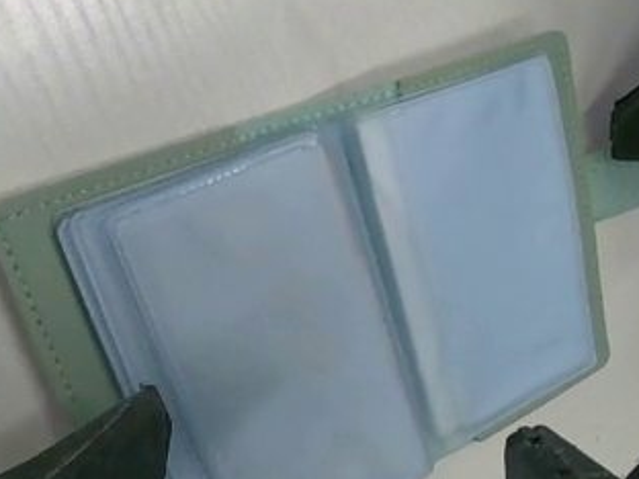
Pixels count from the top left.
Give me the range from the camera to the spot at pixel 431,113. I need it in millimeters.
about 207 mm
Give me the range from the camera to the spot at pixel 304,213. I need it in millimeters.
about 190 mm
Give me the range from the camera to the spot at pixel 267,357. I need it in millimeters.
about 187 mm
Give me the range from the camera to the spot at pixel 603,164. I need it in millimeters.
about 256 mm
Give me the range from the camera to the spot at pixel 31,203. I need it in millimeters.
about 167 mm
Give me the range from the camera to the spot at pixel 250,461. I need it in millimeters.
about 185 mm
